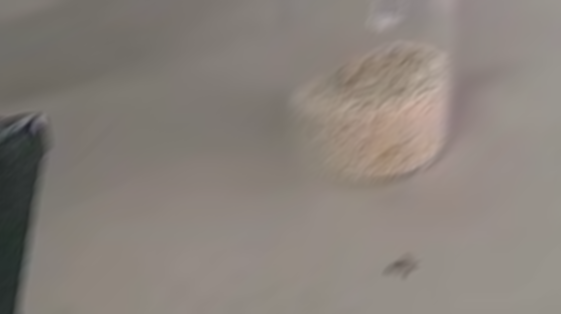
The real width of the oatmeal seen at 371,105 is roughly 55 millimetres.
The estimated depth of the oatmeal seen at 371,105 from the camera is 276 millimetres.
